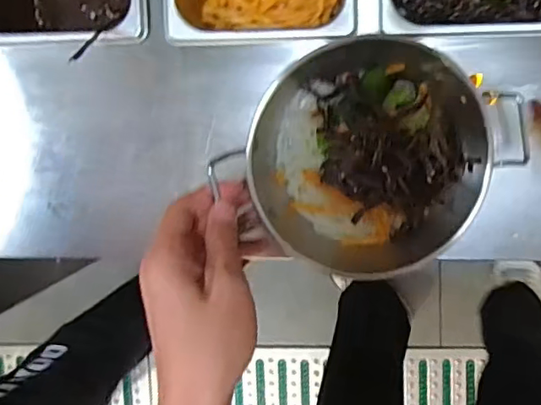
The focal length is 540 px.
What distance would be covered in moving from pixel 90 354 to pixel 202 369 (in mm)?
632

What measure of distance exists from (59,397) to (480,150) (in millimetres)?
739

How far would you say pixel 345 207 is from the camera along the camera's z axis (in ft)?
1.439

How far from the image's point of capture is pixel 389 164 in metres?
0.410

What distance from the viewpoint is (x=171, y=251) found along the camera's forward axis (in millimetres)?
351

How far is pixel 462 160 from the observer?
432 millimetres

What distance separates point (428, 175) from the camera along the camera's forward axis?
0.422m

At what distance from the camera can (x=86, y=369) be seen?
2.959 feet

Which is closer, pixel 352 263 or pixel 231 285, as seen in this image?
pixel 231 285

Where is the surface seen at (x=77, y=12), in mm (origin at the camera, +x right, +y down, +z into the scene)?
(-203, -204, 588)

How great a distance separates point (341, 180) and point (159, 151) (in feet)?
0.606

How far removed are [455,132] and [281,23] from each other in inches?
7.49

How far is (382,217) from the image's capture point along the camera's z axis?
1.436 ft

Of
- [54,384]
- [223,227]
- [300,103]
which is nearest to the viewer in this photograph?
[223,227]

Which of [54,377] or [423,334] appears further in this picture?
[423,334]

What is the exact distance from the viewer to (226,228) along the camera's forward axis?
15.14 inches

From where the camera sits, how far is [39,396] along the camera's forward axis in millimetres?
856

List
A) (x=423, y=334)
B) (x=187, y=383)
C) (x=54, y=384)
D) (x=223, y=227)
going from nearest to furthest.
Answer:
(x=187, y=383) < (x=223, y=227) < (x=54, y=384) < (x=423, y=334)

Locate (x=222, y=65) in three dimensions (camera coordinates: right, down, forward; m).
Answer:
(-0.043, -0.127, 0.496)

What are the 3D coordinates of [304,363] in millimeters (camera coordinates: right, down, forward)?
(90, 394, 1362)

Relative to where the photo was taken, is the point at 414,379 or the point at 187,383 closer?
the point at 187,383

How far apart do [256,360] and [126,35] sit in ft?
3.448

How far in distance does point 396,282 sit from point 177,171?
2.760ft
